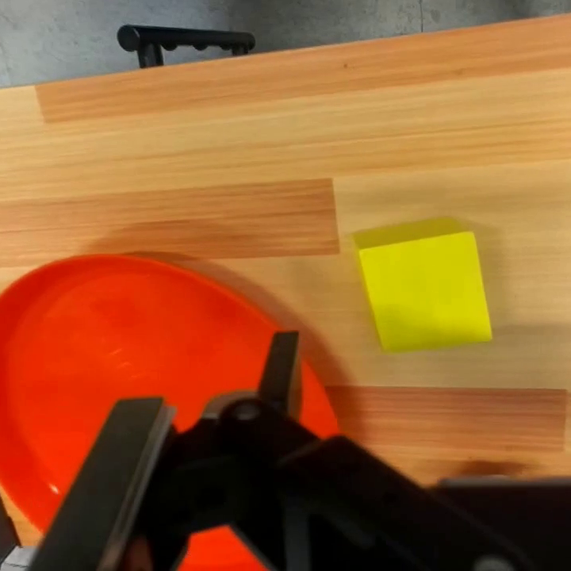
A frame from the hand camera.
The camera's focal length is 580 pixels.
Query: How wide does the hand have to open to take the yellow cube at pixel x=426, y=291? (in cm)
Result: 4.0 centimetres.
Query: Calculate the distance from the yellow cube at pixel x=426, y=291 to the orange plate at pixel x=93, y=342. (in cm)
Result: 16.5 centimetres.
Query: Along the viewing direction, how far away is the orange plate at pixel x=93, y=342? (in cm)
Result: 27.0 centimetres.
